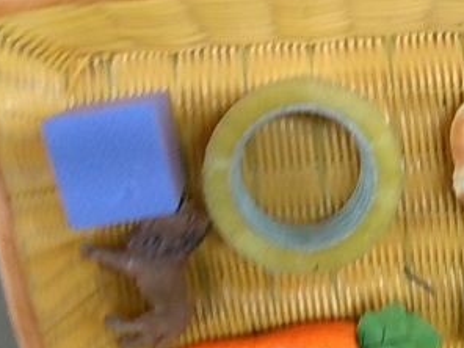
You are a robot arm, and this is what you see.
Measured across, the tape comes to 11 centimetres.
